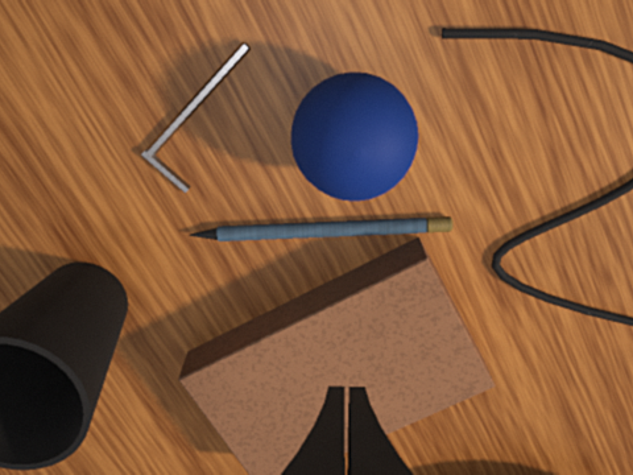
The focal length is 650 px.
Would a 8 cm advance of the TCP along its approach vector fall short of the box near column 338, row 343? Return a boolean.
true

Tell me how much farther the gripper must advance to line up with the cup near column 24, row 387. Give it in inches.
5.9 in

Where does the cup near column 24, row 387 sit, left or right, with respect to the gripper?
left

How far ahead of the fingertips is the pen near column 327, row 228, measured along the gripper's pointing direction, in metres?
0.199 m

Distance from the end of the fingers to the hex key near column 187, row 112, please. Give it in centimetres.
21.4 cm

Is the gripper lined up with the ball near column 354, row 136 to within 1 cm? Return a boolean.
false

